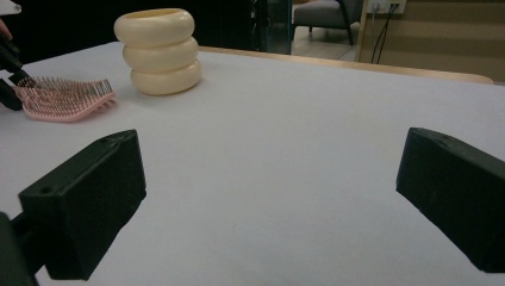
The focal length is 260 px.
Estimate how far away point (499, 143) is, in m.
0.219
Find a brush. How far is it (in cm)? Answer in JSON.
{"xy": [64, 98], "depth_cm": 33.2}
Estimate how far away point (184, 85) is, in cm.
36.0
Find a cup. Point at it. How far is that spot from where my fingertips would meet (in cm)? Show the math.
Where the fingertips would meet: pixel (272, 162), depth ≈ 11.2 cm
Cup: pixel (159, 50), depth ≈ 32.7 cm
Forward = object depth - fingertip depth = 32.7 - 11.2 = 21.5 cm
Right of the fingertips ≈ -12.7 cm
Down from the fingertips ≈ -12.6 cm
Distance = √(forward² + right² + down²) = √(21.5² + (-12.7)² + (-12.6)²) = 28.0 cm
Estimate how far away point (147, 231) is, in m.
0.169
